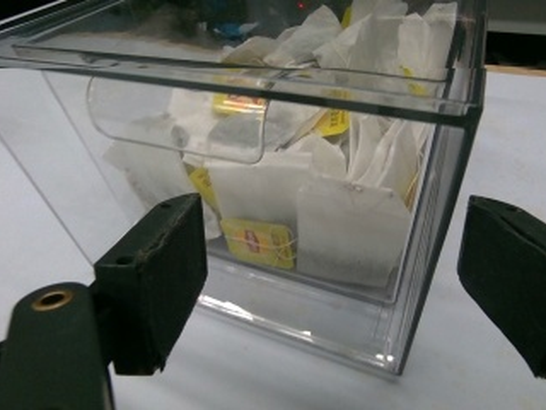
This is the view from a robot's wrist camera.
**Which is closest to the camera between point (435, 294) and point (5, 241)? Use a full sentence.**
When point (435, 294) and point (5, 241) are compared by distance to the camera, the closer is point (435, 294).

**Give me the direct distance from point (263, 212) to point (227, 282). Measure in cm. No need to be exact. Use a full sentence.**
The straight-line distance between point (263, 212) and point (227, 282) is 5 cm.

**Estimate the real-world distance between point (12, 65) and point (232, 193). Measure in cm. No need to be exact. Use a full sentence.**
The straight-line distance between point (12, 65) and point (232, 193) is 8 cm.

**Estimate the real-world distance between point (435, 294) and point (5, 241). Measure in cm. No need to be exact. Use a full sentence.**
The actual distance between point (435, 294) and point (5, 241) is close to 23 cm.

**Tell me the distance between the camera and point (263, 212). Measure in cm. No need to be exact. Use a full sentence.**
Point (263, 212) lies at roughly 15 cm from the camera.

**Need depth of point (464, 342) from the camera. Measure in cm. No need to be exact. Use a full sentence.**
The camera sees point (464, 342) at a depth of 14 cm.

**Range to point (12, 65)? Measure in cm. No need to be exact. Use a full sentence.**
Measured from the camera, point (12, 65) is 11 cm away.

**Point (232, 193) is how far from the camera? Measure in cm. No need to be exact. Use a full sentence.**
The distance from the camera to point (232, 193) comes out to 15 cm.

